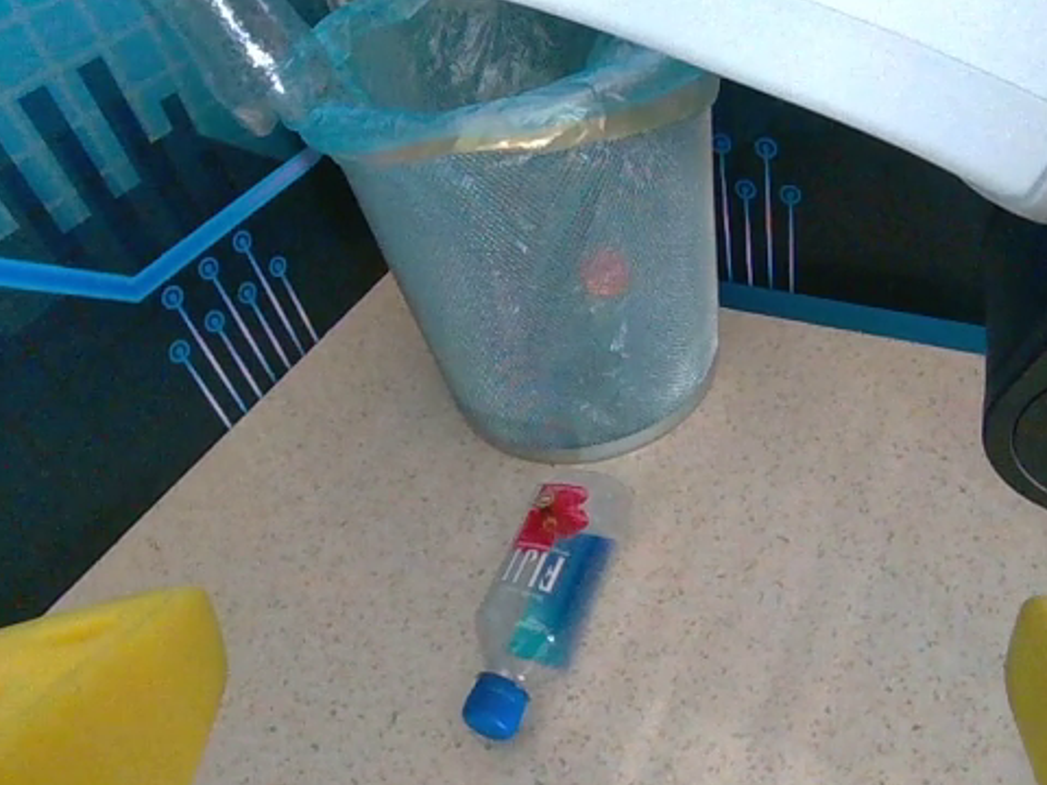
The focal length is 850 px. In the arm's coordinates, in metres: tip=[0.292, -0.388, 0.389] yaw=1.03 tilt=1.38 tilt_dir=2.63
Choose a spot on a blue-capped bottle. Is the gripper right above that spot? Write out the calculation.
Blue-capped bottle: at (533, 613)
Going straight down, the gripper lands: below the picture
Offset right in the picture ~ -0.089 m
Offset up in the picture ~ 0.216 m
Picture right, in the arm's axes = (cos(yaw), sin(yaw)) = (cos(1.03), sin(1.03)) = (0.515, 0.857)
Picture up, in the arm's axes = (-sin(yaw), cos(yaw)) = (-0.857, 0.515)
Move = offset right * picture right + offset up * picture up = -0.089 * (0.515, 0.857) + 0.216 * (-0.857, 0.515) = (-0.231, 0.035) m
Goal = tip + move = (0.292, -0.388) + (-0.231, 0.035) = (0.061, -0.353) m
Distance to move = sqrt((-0.231)**2 + 0.035**2) = 0.234 m
Lined up (within 0.02 m)? 0.234 >= 0.02, so no
